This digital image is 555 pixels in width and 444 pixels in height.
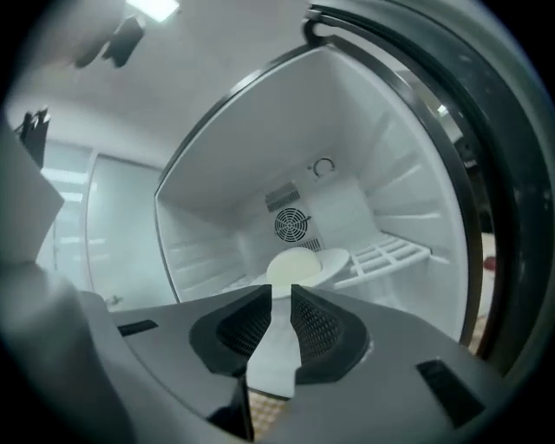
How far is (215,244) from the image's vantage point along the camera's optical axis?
0.307 m

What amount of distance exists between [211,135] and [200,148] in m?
0.029

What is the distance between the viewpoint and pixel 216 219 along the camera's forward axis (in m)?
0.337

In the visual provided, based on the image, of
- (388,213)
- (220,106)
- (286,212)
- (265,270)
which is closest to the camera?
(220,106)

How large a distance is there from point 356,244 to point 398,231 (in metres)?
0.107

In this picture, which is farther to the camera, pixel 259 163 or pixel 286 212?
pixel 286 212

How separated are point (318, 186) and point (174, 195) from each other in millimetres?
312

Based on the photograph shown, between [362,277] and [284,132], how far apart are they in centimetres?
22.6

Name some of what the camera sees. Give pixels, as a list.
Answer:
- plate [335,261]

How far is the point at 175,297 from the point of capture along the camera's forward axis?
0.198 meters

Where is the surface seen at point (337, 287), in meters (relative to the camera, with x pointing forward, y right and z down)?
(0.114, 0.060, 0.064)

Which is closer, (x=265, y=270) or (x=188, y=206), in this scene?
(x=188, y=206)

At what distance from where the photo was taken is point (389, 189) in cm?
12.5

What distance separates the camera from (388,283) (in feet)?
0.715

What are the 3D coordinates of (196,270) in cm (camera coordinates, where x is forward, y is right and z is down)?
(24.1, -16.7, 10.1)

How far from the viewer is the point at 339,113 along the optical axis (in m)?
0.149

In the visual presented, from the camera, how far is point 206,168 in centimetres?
21.1

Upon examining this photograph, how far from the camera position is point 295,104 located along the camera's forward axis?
0.467 ft
